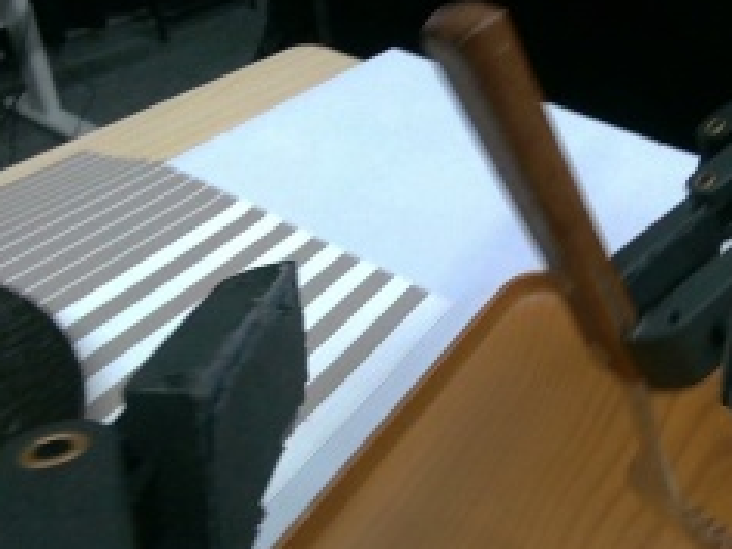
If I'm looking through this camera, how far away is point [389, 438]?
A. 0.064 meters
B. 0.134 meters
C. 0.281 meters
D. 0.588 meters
C. 0.281 meters
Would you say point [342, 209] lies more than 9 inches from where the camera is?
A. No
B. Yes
B. Yes
